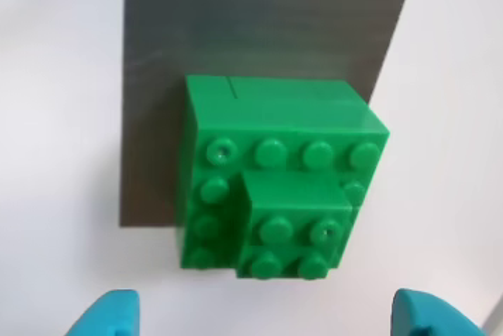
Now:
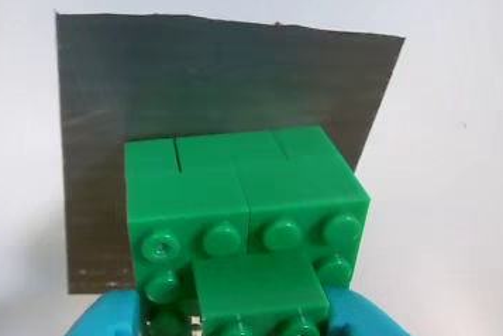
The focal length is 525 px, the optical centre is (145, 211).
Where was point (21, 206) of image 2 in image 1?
[83, 144]
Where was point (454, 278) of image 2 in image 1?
[453, 210]
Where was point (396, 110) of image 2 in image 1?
[404, 52]
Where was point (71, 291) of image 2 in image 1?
[121, 224]
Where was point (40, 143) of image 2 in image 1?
[103, 84]
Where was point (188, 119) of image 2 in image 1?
[229, 61]
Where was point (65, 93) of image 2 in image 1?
[127, 39]
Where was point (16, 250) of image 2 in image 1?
[76, 186]
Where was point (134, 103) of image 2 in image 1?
[185, 47]
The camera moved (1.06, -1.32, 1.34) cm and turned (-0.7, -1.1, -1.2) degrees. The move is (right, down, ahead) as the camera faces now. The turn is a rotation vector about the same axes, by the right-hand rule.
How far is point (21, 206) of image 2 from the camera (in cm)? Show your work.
In image 1: (83, 144)
Lens distortion: small
With the camera's turn undone = (83, 144) rotated by (0.7, 1.1, 1.2) degrees = (95, 136)
Disparity in x = 95 - 21 = 74 px
Pixels from centre = 95 - 145 = -50 px
Depth = (focal length · move right - pixels from centre · move ahead) / disparity = (525 · 1.06 - (-50) · 1.34) / 74 = (556.5 - (-67)) / 74 = 623.5 / 74 = 8.4 cm
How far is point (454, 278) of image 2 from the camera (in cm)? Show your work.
In image 1: (453, 210)
Lens distortion: too large to triangulate
Estimated depth ≈ 10.3 cm
